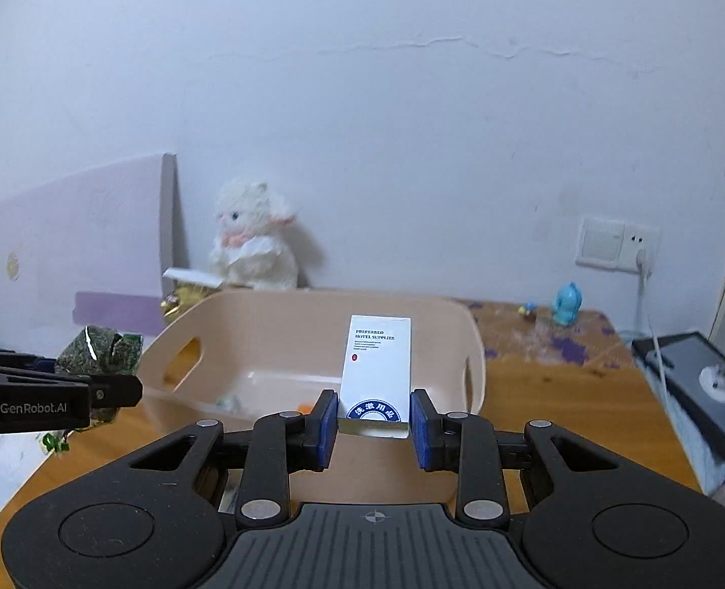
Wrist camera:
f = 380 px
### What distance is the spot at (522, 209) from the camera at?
Measured from the camera, the spot at (522, 209) is 0.597 m away.

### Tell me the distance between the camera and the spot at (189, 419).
Measured from the camera, the spot at (189, 419) is 0.249 m away.

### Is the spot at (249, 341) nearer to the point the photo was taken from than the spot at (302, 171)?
Yes

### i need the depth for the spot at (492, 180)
The camera depth at the spot at (492, 180) is 0.590 m.

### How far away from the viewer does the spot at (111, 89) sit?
Seen from the camera, the spot at (111, 89) lies at a depth of 0.650 m.

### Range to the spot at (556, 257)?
Along the camera's viewing axis, the spot at (556, 257) is 0.614 m out.

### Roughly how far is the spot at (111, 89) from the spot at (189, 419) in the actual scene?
As the crow flies, the spot at (111, 89) to the spot at (189, 419) is 0.848 m.

